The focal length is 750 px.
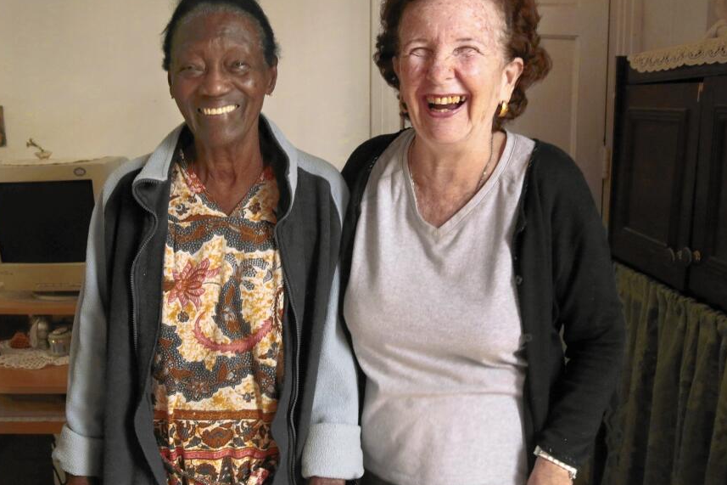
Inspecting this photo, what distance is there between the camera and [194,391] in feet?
3.79

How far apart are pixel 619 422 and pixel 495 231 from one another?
127 centimetres

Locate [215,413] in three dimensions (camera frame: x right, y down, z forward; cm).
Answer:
(-23, 27, 116)

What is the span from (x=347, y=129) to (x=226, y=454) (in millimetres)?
1465

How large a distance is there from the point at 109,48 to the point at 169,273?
1.50 m

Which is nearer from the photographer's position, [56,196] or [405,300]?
[405,300]

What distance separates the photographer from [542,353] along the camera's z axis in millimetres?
1095

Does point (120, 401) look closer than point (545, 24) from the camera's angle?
Yes

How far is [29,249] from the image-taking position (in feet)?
7.04

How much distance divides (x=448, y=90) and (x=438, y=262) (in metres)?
0.25

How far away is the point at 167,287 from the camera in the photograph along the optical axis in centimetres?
115

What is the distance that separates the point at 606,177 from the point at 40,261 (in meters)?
1.82

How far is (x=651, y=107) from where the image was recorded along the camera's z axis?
6.65 feet

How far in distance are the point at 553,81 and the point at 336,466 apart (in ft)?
5.73

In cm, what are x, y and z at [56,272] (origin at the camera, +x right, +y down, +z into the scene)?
(-90, 9, 215)

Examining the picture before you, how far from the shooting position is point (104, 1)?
2.36 metres

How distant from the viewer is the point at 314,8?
239 cm

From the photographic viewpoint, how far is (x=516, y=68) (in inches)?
46.0

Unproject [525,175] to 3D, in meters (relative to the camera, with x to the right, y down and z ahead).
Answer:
(0.24, -0.10, 1.12)

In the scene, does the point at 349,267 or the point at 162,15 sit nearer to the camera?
the point at 349,267

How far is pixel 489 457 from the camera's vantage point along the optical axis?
43.5 inches
